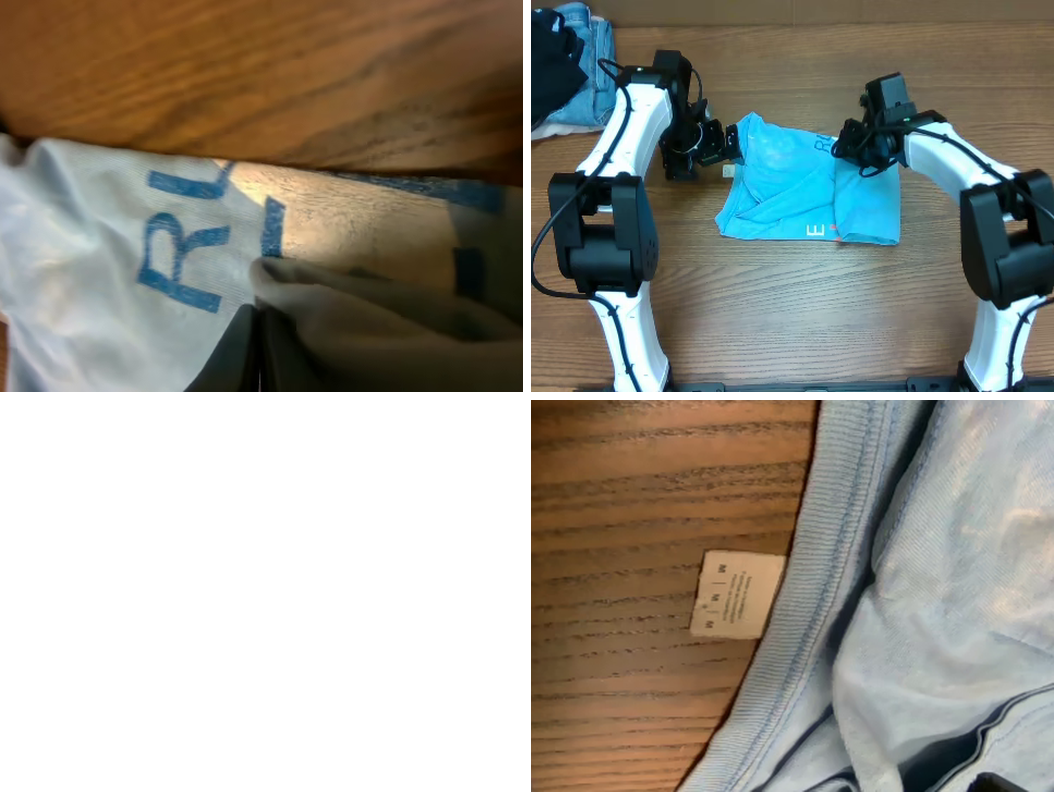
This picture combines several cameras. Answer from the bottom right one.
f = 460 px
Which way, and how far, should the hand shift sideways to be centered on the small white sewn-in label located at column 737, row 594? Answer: Should be 0.3 centimetres left.
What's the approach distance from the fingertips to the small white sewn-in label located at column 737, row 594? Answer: 5.2 centimetres or so.
